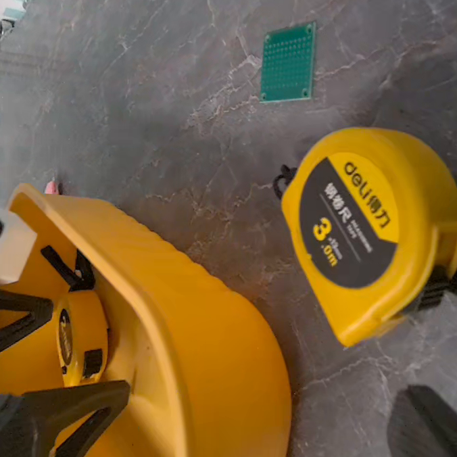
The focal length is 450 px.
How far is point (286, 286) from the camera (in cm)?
19.7
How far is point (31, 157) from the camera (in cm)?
51.2
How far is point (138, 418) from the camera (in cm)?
28.8
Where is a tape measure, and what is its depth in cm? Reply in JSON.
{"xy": [370, 195], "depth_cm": 13.5}
